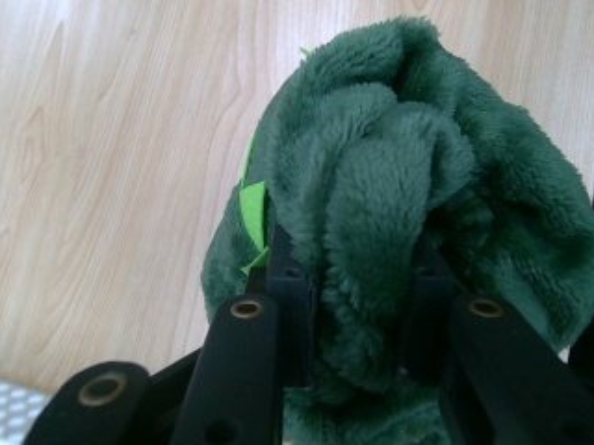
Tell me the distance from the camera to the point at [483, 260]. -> roughly 9.1 centimetres
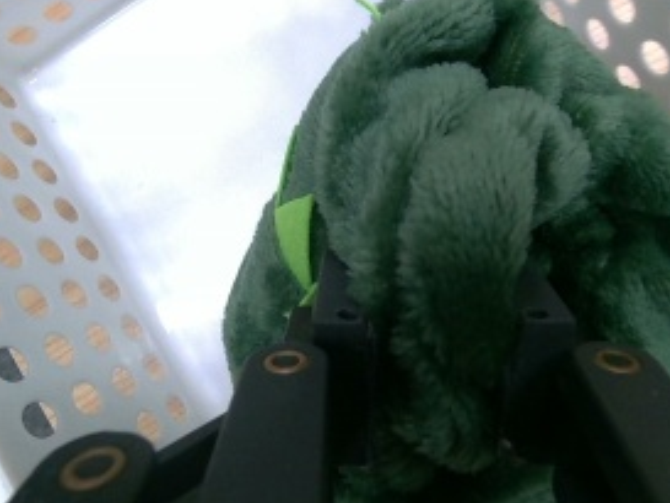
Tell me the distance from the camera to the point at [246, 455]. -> roughly 5.6 centimetres
